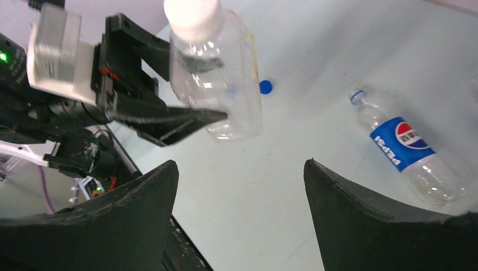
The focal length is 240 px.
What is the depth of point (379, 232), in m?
0.066
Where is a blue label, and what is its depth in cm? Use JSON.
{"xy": [402, 145], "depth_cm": 37.1}
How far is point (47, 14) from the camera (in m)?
0.169
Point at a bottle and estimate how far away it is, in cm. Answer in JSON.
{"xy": [213, 65], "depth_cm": 20.7}
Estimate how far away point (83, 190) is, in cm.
56.7
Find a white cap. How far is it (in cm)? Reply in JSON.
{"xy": [194, 16], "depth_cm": 16.8}
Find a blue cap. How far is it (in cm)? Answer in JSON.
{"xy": [266, 87], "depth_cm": 53.6}
